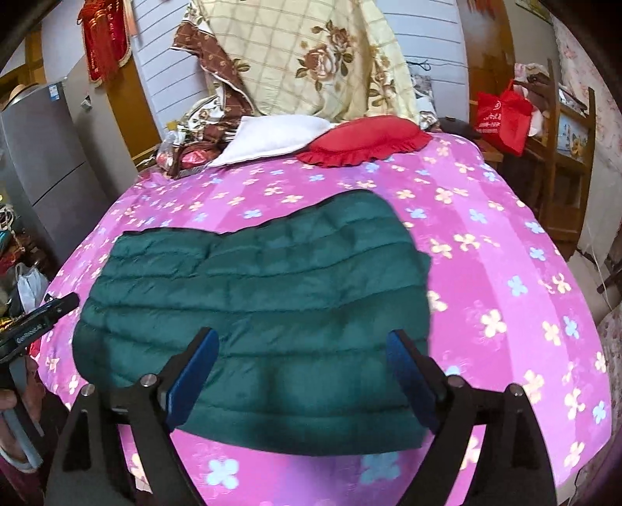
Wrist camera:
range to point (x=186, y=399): 7.1 cm
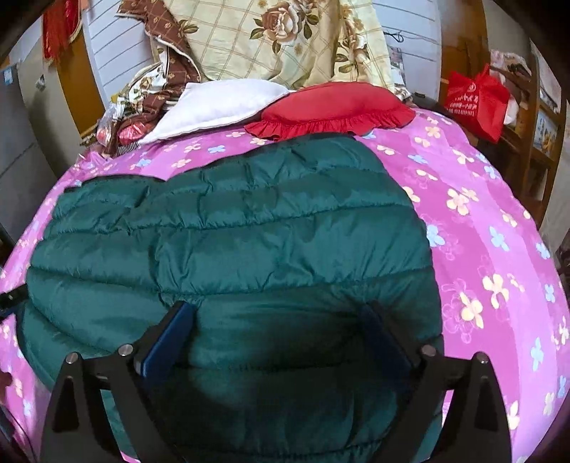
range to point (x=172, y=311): 9.8 cm
